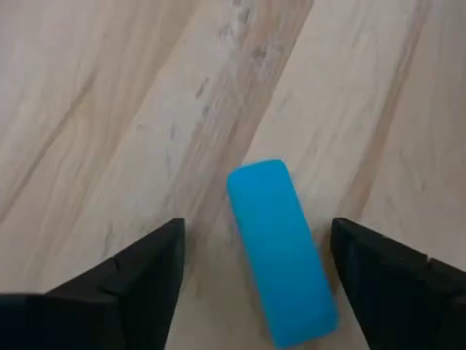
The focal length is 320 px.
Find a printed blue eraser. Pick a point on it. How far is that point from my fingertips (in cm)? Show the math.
Where the fingertips would meet: at (257, 229), depth ≈ 10.9 cm
Printed blue eraser: at (275, 229), depth ≈ 9.8 cm
Ahead = object depth - fingertip depth = 9.8 - 10.9 = -1.1 cm
Right of the fingertips ≈ 0.4 cm
Down from the fingertips ≈ -0.2 cm
Straight-line distance = sqrt(ahead^2 + right^2 + down^2) = sqrt((-1.1)^2 + 0.4^2 + (-0.2)^2) = 1.2 cm
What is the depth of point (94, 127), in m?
0.12
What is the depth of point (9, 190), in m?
0.12
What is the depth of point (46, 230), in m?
0.11
